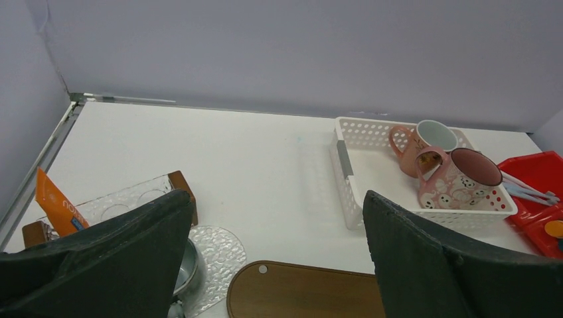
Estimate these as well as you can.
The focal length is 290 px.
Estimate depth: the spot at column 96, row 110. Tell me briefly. The distance from the camera to the spot at column 96, row 110 is 576 millimetres.
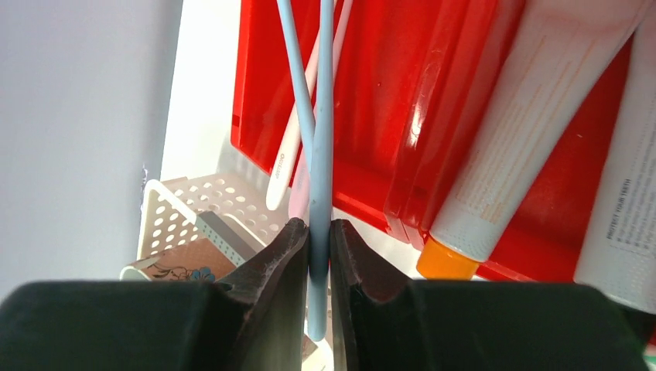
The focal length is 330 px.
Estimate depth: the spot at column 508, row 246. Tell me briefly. The distance from the camera to the spot at column 508, row 246 is 193 millimetres.
